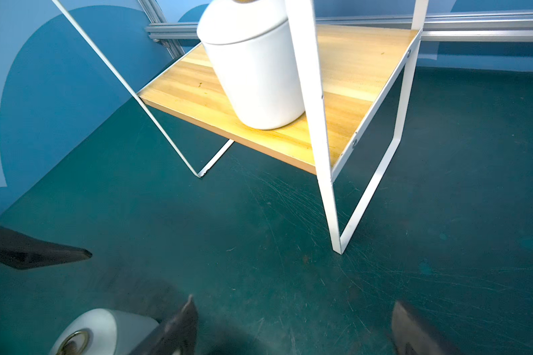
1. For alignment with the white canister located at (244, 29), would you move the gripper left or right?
Left
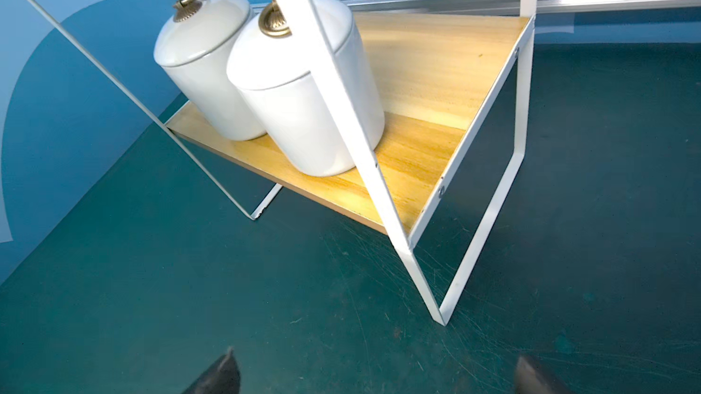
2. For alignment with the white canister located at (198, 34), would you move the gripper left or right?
Left
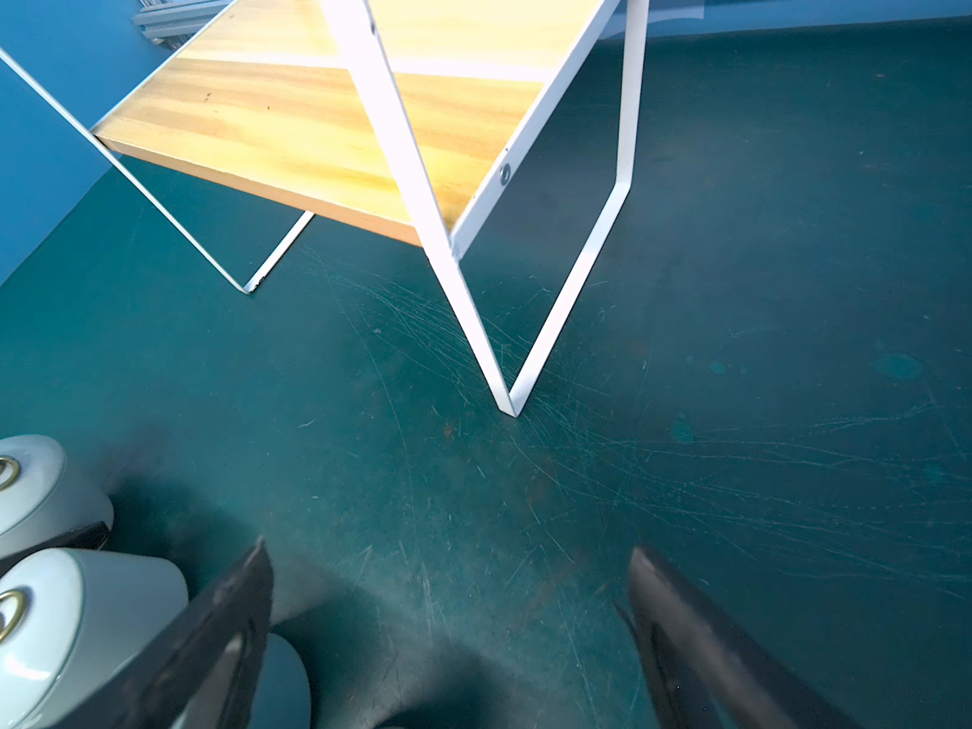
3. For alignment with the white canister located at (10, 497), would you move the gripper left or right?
Left
